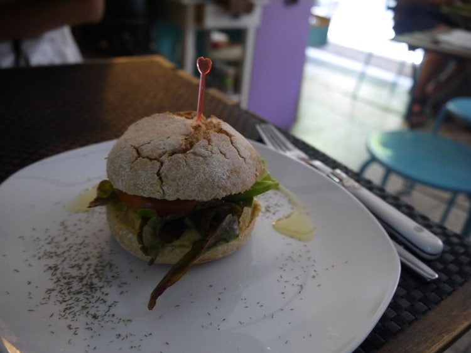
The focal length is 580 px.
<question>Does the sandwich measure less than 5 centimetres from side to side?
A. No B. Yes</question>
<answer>A.</answer>
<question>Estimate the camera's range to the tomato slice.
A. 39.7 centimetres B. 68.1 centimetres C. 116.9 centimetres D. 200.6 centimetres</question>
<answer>A.</answer>
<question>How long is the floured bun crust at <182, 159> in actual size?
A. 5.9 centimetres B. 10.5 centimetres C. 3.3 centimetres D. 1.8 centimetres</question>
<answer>B.</answer>
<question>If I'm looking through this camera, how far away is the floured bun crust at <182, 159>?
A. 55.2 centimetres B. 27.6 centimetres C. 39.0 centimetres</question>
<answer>C.</answer>
